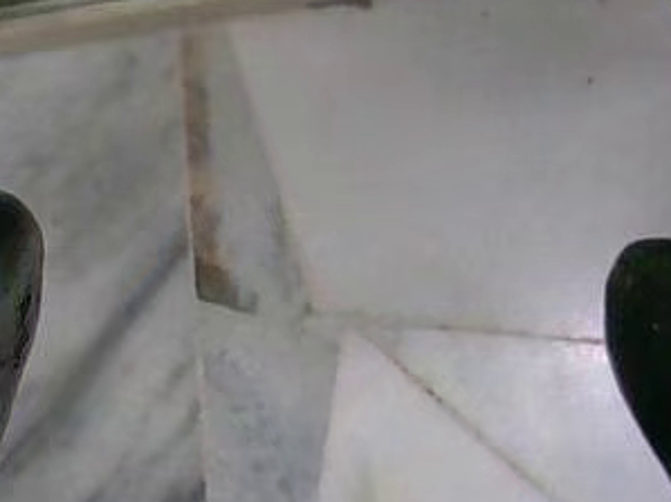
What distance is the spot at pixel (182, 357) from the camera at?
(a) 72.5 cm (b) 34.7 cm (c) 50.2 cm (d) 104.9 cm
(a) 72.5 cm

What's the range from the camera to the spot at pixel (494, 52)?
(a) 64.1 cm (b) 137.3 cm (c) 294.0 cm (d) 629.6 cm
(a) 64.1 cm

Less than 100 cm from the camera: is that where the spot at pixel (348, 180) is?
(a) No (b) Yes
(b) Yes

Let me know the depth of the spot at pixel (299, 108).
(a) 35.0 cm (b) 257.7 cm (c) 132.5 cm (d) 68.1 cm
(d) 68.1 cm

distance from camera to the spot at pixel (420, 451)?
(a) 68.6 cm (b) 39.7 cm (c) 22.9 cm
(a) 68.6 cm

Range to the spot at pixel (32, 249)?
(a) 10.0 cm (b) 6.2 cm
(a) 10.0 cm

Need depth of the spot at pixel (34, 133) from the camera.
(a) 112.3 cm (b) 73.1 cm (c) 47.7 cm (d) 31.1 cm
(b) 73.1 cm

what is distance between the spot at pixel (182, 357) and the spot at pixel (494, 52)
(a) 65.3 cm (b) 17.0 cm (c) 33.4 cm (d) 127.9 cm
(c) 33.4 cm

